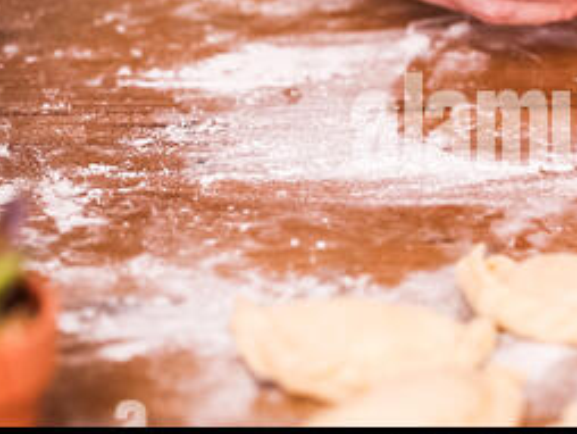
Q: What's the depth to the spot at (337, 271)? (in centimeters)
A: 68.2 cm
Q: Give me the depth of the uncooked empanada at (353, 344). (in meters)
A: 0.620 m
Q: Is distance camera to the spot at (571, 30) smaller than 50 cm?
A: no
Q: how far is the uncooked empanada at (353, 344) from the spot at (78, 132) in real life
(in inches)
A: 9.2 in
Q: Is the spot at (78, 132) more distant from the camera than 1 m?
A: no
